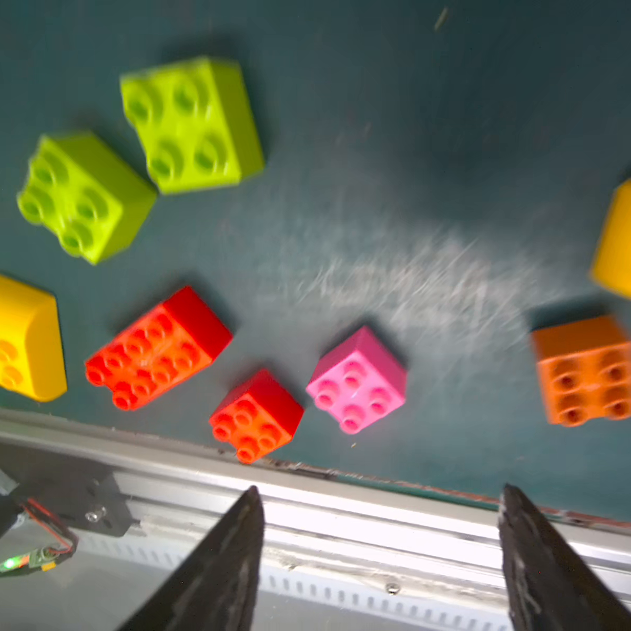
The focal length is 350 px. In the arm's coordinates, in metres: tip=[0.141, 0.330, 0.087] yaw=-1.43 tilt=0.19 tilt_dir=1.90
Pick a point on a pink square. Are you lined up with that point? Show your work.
Pink square: pixel (357, 380)
Spot straight below the gripper: (402, 342)
Error right in the picture ≈ -0.017 m
Error up in the picture ≈ -0.008 m
Picture right, in the arm's axes = (cos(yaw), sin(yaw)) = (cos(-1.43), sin(-1.43)) = (0.140, -0.990)
Picture up, in the arm's axes = (-sin(yaw), cos(yaw)) = (0.990, 0.140)
Move = error right * picture right + error up * picture up = -0.017 * (0.140, -0.990) + (-0.008) * (0.990, 0.140) = (-0.010, 0.016) m
New position = tip + move = (0.141, 0.330) + (-0.010, 0.016) = (0.131, 0.346) m
Distance to move = sqrt((-0.010)^2 + 0.016^2) = 0.019 m
Lined up (within 0.02 m)? 0.019 < 0.02, so yes
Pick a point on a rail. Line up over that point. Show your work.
Rail: pixel (378, 517)
Spot straight below the gripper: (402, 342)
Error right in the picture ≈ -0.010 m
Error up in the picture ≈ -0.125 m
Picture right, in the arm's axes = (cos(yaw), sin(yaw)) = (cos(-1.43), sin(-1.43)) = (0.140, -0.990)
Picture up, in the arm's axes = (-sin(yaw), cos(yaw)) = (0.990, 0.140)
Move = error right * picture right + error up * picture up = -0.010 * (0.140, -0.990) + (-0.125) * (0.990, 0.140) = (-0.125, -0.008) m
New position = tip + move = (0.141, 0.330) + (-0.125, -0.008) = (0.016, 0.322) m
Distance to move = sqrt((-0.125)^2 + (-0.008)^2) = 0.125 m
Lined up before the move (within 0.02 m)? 0.125 >= 0.02, so no
